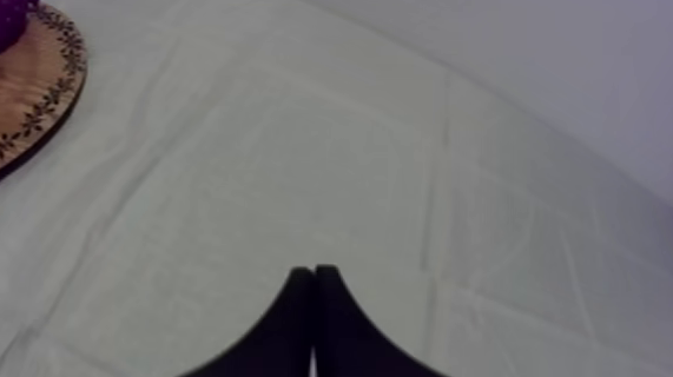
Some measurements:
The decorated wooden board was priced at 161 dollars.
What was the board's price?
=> 161 dollars
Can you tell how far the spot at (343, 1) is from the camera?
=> 599mm.
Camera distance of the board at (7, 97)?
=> 347mm.
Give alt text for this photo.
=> A dark gripper over a creased white cloth, with part of a decorated round wooden board at the upper left.
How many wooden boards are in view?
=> There is one wooden board, partly in view.
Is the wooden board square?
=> No, its edge is curved.
